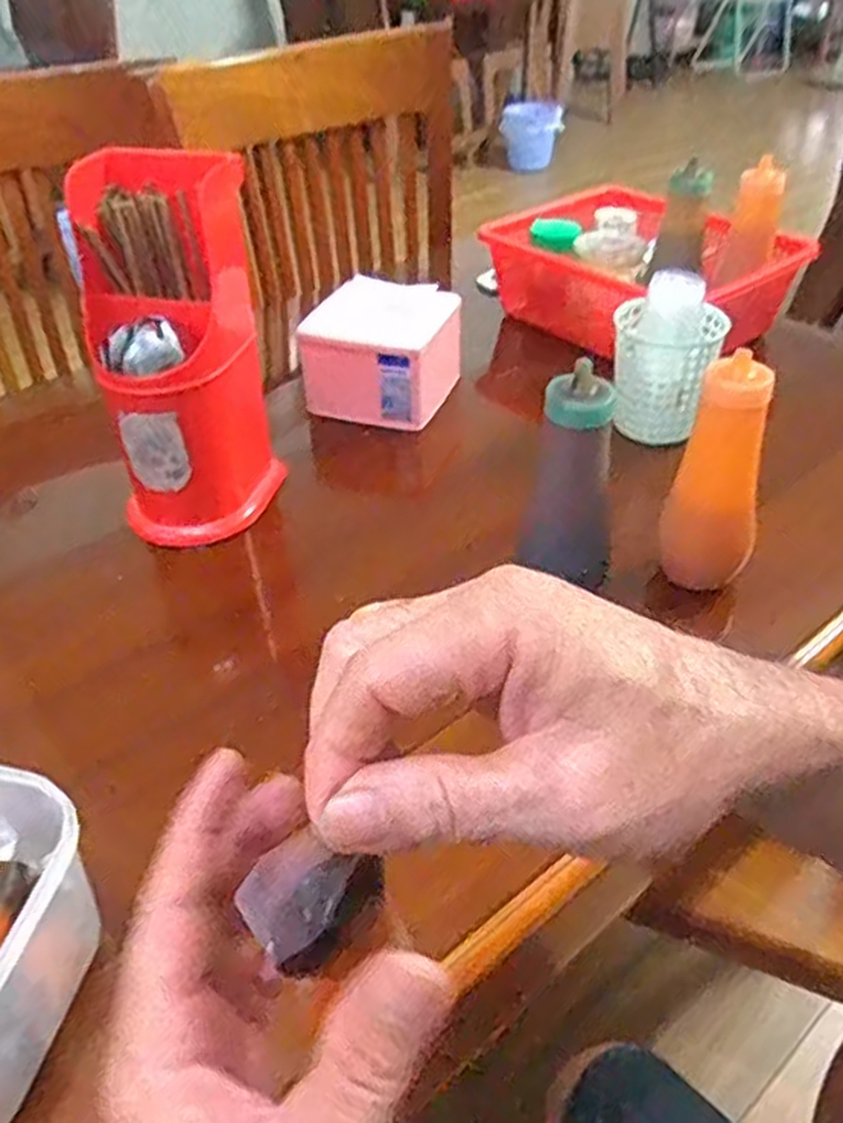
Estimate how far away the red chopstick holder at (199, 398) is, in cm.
68.7
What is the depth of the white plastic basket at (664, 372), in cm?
80.6
